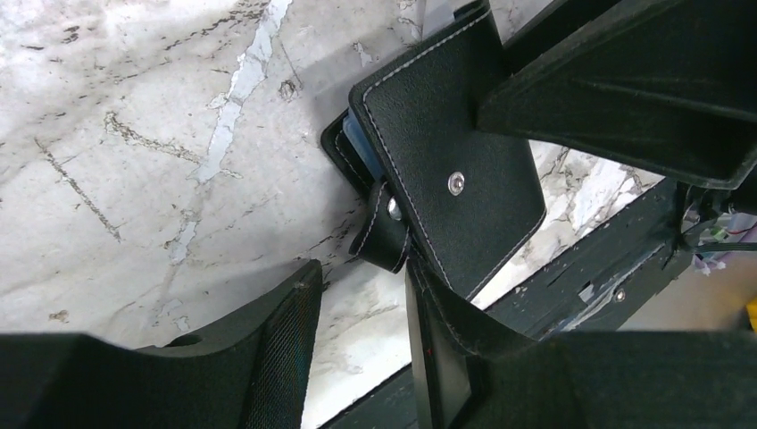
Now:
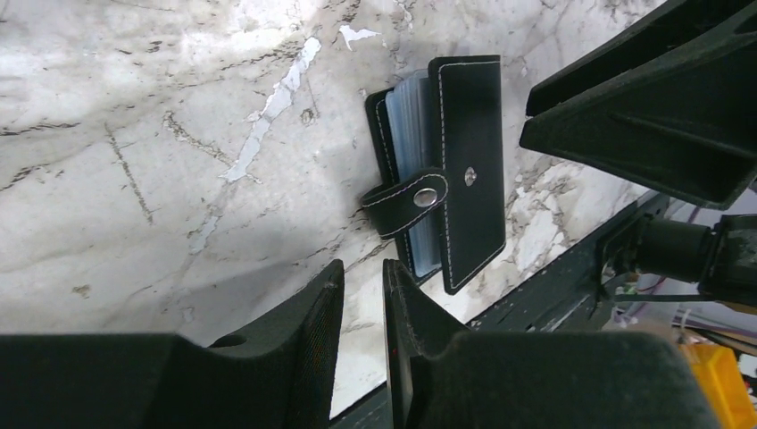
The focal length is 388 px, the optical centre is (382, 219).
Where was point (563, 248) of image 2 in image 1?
[633, 195]
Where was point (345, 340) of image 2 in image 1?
[365, 326]
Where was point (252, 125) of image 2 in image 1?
[218, 112]
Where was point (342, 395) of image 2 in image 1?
[365, 377]
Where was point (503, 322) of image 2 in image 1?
[555, 283]
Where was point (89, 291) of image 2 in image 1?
[68, 316]
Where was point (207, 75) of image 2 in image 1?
[148, 60]
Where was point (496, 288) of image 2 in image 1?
[545, 250]
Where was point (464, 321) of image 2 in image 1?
[508, 289]
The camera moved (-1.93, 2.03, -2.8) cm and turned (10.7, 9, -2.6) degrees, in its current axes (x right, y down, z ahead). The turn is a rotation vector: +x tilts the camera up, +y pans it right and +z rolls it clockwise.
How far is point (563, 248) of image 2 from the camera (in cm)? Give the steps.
In image 1: (633, 195)
Lens distortion: small
With the camera's turn undone = (633, 195) rotated by (-10.7, -9, 2.6) degrees = (555, 276)
Shift in y = 276 - 248 = 28 px
Pixels from centre = 276 - 219 = 57 px
Depth = (focal length × move down - pixels from centre × move ahead) / shift = (388 × 2.03 - 57 × (-2.8)) / 28 = (787.64 - (-159.6)) / 28 = 947.24 / 28 = 33.8 cm
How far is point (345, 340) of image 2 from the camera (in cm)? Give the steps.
In image 1: (365, 326)
Lens distortion: small
With the camera's turn undone = (365, 326) rotated by (-10.7, -9, 2.6) degrees = (292, 410)
Shift in y = 410 - 340 = 70 px
Pixels from centre = 410 - 219 = 191 px
Depth = (focal length × move down - pixels from centre × move ahead) / shift = (388 × 2.03 - 191 × (-2.8)) / 70 = (787.64 - (-534.8)) / 70 = 1322.44 / 70 = 18.9 cm
